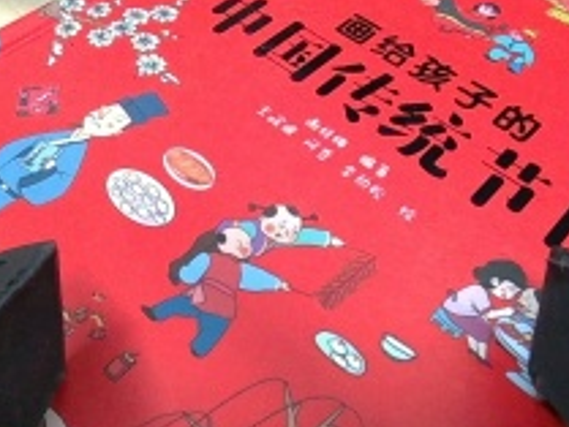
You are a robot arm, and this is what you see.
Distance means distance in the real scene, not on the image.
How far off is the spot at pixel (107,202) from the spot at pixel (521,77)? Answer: around 10.0 centimeters
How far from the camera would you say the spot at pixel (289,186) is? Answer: around 12.2 centimeters
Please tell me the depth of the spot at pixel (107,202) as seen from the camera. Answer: around 11.6 centimeters
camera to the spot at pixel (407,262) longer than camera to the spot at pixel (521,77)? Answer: no
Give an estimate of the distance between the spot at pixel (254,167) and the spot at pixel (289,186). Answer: around 0.9 centimeters
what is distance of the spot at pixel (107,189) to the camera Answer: around 11.8 centimeters
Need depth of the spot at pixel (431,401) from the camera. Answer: around 9.8 centimeters
